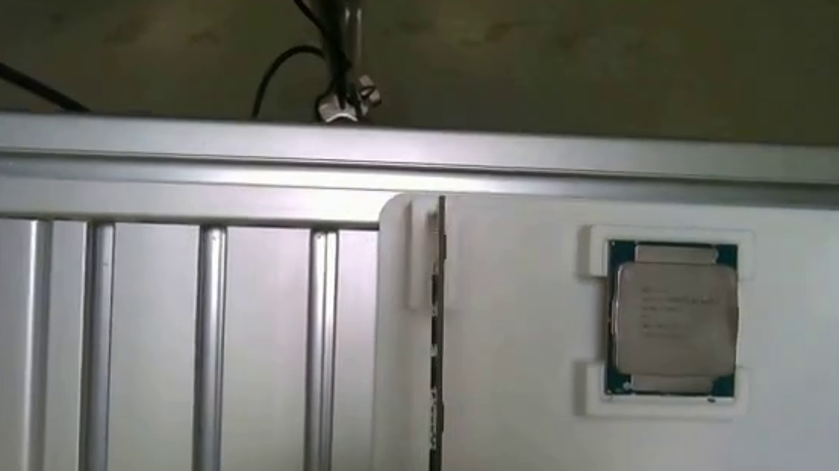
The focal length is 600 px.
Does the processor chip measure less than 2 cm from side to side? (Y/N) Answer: N
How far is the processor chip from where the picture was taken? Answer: 19.9 cm
